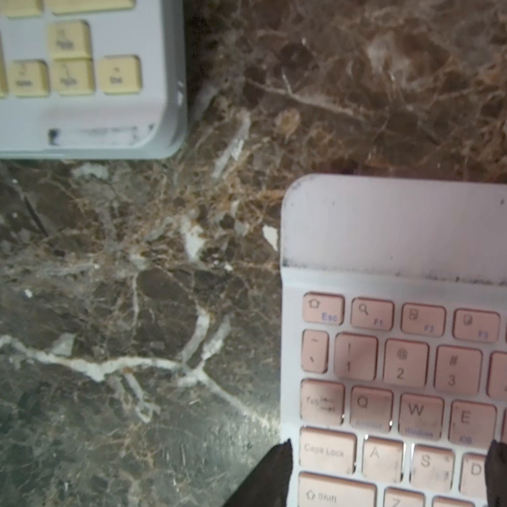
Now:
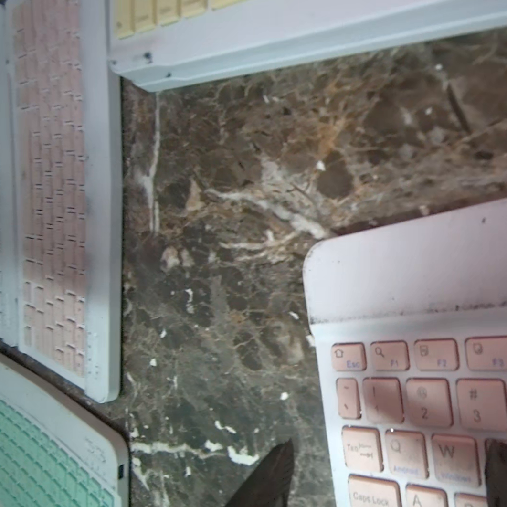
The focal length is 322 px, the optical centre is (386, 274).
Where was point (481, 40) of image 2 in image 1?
[39, 167]
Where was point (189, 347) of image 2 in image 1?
out of view
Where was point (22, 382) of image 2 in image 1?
out of view
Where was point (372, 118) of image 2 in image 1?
out of view
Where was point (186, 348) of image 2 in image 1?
out of view
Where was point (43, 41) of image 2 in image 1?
out of view
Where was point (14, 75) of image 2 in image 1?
out of view
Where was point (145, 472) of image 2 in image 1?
out of view
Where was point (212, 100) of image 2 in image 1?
out of view
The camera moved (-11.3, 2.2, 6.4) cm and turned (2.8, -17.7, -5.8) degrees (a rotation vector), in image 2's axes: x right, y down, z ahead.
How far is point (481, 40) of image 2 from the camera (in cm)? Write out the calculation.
Same point in image 1: (39, 167)
Lens distortion: small, but non-square pixels can throw off triangulation
Depth ~ 9.5 cm
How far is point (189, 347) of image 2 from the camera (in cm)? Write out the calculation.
Same point in image 1: out of view, so can't triangulate
Depth ~ 16.8 cm
